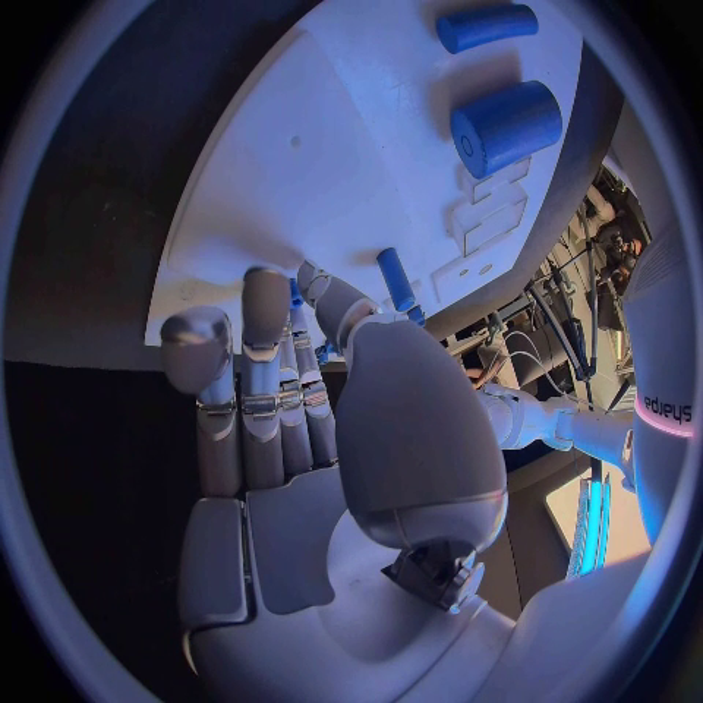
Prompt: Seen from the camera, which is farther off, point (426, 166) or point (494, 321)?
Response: Point (494, 321).

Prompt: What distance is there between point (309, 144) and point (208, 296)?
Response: Around 108 millimetres.

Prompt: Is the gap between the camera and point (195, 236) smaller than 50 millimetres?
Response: No.

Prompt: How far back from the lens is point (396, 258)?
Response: Around 140 millimetres.

